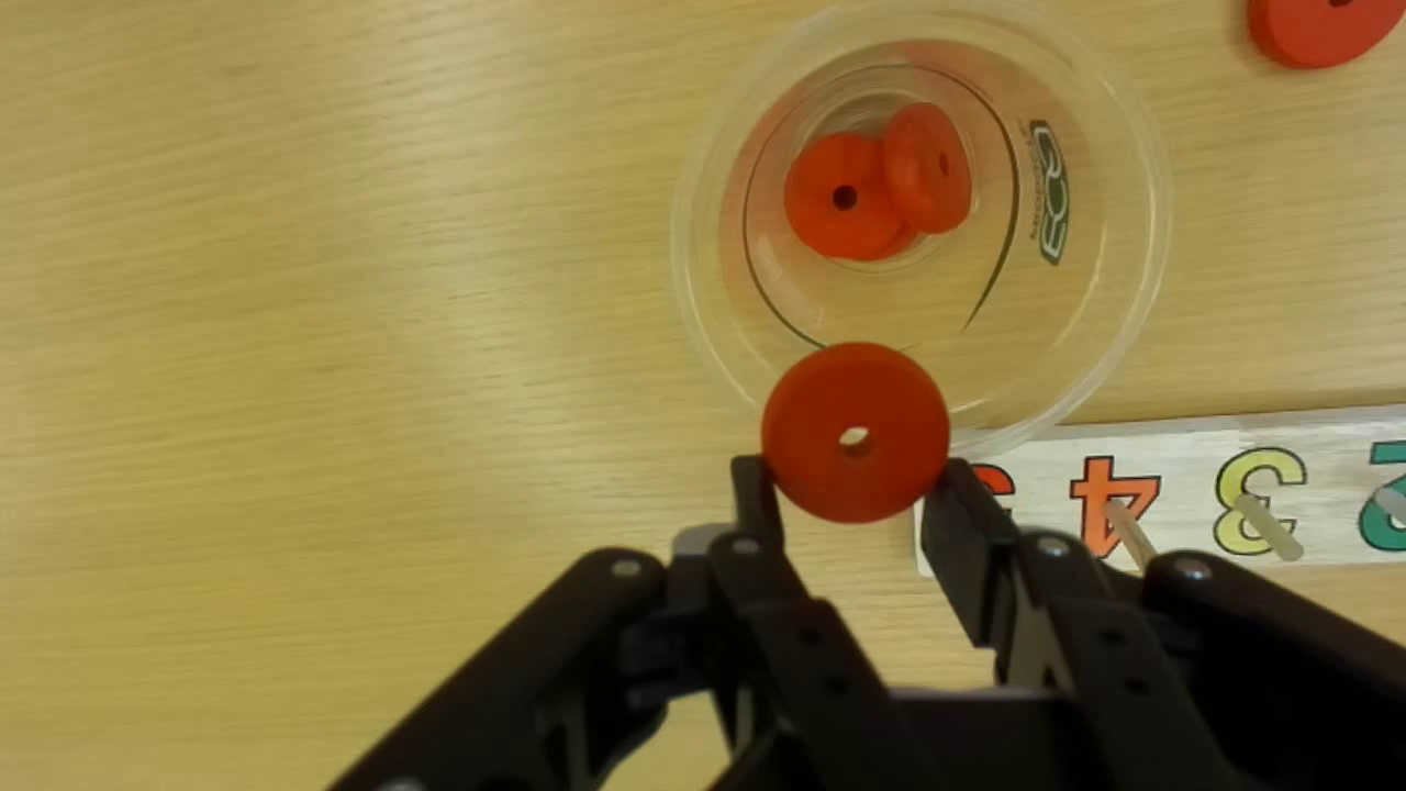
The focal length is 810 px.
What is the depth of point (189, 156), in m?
0.278
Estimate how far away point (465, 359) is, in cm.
29.8
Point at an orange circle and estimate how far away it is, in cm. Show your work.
Pixel: (855, 398)
Edges: (761, 433), (949, 433)
Span in the image = 949 - 761 = 188 px
Actual span ≈ 3.7 cm
Depth = focal length * actual span / span in the image = 810 * 3.7 / 188 = 15.9 cm
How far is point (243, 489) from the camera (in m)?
0.332
